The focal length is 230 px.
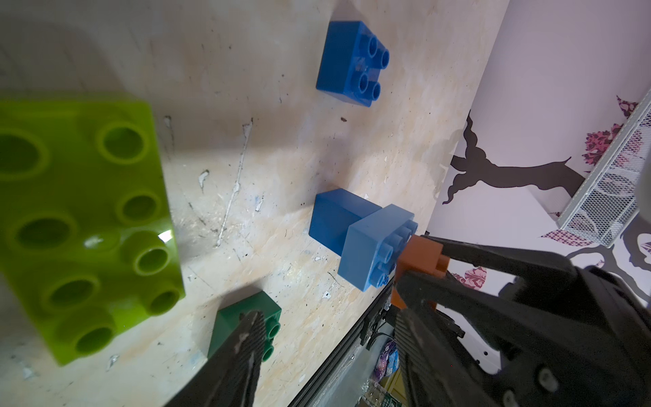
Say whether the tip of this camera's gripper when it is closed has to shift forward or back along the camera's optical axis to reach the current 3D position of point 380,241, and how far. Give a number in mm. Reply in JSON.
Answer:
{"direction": "forward", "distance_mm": 25}

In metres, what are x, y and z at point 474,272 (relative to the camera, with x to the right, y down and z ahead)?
(0.438, 0.217, 0.681)

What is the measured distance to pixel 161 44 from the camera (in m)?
0.068

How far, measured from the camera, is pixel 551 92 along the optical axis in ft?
1.671

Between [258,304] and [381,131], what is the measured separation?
0.164 m

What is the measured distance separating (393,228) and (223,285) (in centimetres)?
10.0

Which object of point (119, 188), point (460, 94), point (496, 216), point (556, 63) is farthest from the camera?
point (496, 216)

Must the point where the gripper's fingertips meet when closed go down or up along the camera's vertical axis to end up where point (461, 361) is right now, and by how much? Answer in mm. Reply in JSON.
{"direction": "down", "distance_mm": 28}

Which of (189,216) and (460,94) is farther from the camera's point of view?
(460,94)

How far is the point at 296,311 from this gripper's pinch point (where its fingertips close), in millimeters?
115

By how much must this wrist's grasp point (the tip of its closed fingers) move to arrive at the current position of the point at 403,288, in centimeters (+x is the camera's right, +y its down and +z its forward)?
(4.1, -0.3, 2.9)

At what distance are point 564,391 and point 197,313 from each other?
15.7cm

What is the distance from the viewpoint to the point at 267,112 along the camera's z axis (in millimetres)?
106

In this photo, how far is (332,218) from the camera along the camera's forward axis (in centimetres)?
15.5

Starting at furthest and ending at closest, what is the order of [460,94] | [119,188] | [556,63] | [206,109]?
[556,63] > [460,94] > [206,109] > [119,188]

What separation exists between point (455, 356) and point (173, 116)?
0.160m

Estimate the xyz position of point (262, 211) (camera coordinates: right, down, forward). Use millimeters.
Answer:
(-36, 8, 125)

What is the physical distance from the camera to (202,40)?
0.250 ft

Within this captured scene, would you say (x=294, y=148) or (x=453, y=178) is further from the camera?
(x=453, y=178)

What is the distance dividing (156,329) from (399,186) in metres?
0.283

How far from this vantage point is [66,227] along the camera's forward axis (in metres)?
0.050

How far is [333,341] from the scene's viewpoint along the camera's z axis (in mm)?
318

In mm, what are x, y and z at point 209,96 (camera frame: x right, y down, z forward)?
(-44, -34, 84)

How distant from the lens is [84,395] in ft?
0.280

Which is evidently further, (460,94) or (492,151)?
(492,151)

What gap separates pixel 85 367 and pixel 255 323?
61 mm

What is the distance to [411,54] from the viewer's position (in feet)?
0.660
